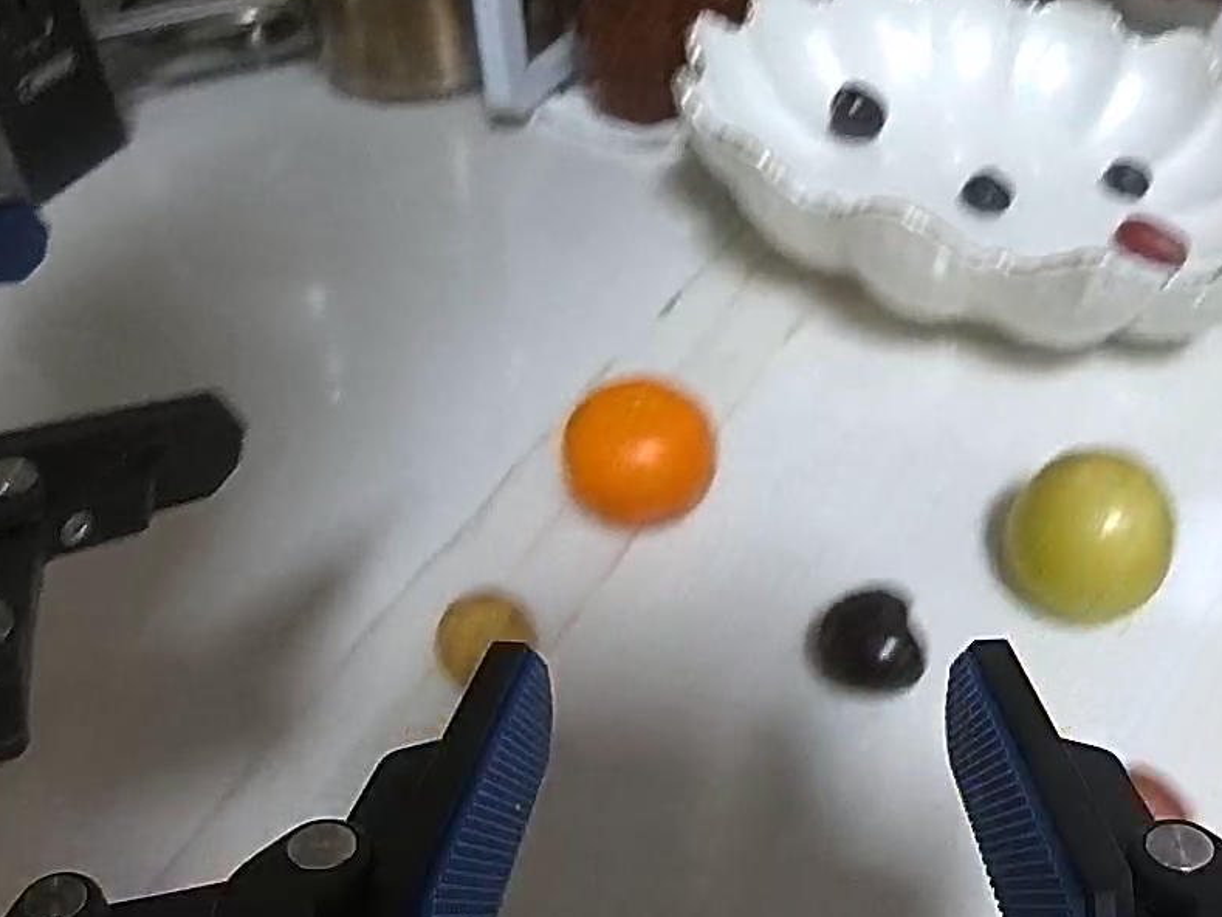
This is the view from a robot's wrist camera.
Imagine a barrier running down the left edge of the frame. Which would be nearer to it sideways, the yellow-green fruit at pixel column 1091, row 524 or the dark berry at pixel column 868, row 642?
The dark berry
In a per-half count of items, which half's total, right or left, does the dark berry not add to?
Left
Which border of the image, right or left, is nearer to the yellow-green fruit at pixel column 1091, row 524?
Right
